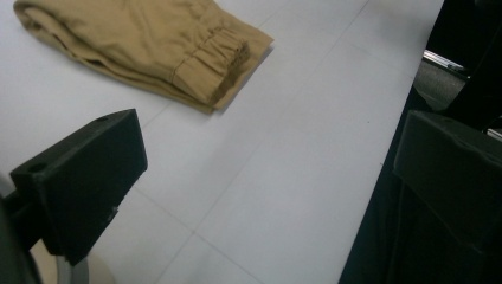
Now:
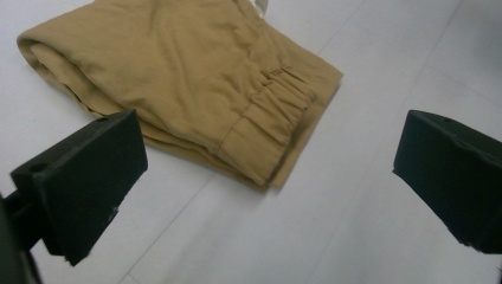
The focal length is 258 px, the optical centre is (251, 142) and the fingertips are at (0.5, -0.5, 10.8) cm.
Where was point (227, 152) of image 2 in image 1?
[179, 77]
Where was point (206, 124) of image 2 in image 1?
[164, 58]
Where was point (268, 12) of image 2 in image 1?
[219, 0]
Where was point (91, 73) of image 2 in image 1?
[76, 27]
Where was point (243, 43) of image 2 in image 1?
[196, 15]
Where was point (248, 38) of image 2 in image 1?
[199, 11]
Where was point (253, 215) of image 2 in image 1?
[201, 128]
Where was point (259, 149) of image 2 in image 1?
[203, 76]
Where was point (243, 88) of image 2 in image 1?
[193, 39]
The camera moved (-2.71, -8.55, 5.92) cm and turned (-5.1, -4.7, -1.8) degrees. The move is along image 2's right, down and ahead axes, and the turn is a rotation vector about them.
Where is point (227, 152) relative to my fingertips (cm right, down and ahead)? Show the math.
In image 1: (179, 77)
Lens distortion: small
With the camera's turn undone = (179, 77) rotated by (5.1, 4.7, 1.8) degrees = (202, 52)
Parallax in y = 52 - 152 = -100 px
Pixels from centre = 52 - 142 = -90 px
Depth = (focal length · move down - pixels from centre · move ahead) / parallax = (258 · (-8.55) - (-90) · 5.92) / (-100) = (-2205.9 - (-532.8)) / (-100) = -1673.1 / (-100) = 16.7 cm
Right of the camera = (x - centre x) · depth / focal length = (227 - 251) · 16.7 / 258 = -1.6 cm
Down from the camera = (y - centre y) · depth / focal length = (152 - 142) · 16.7 / 258 = 0.6 cm
From the fingertips = (right, down, depth) - fingertips = (-1.6, 0.6, 16.7) - (0.5, -0.5, 10.8) = (-2.1, 1.1, 5.9) cm
If I closed now, would that point be between the fingertips? no
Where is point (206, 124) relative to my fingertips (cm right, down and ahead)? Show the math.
In image 1: (164, 58)
Lens distortion: small
With the camera's turn undone = (164, 58) rotated by (5.1, 4.7, 1.8) degrees = (188, 32)
Parallax in y = 32 - 124 = -92 px
Pixels from centre = 32 - 142 = -110 px
Depth = (focal length · move down - pixels from centre · move ahead) / parallax = (258 · (-8.55) - (-110) · 5.92) / (-92) = (-2205.9 - (-651.2)) / (-92) = -1554.7 / (-92) = 16.9 cm
Right of the camera = (x - centre x) · depth / focal length = (206 - 251) · 16.9 / 258 = -2.9 cm
Down from the camera = (y - centre y) · depth / focal length = (124 - 142) · 16.9 / 258 = -1.2 cm
From the fingertips = (right, down, depth) - fingertips = (-2.9, -1.2, 16.9) - (0.5, -0.5, 10.8) = (-3.4, -0.7, 6.1) cm
If I closed now, would that point be between the fingertips? no
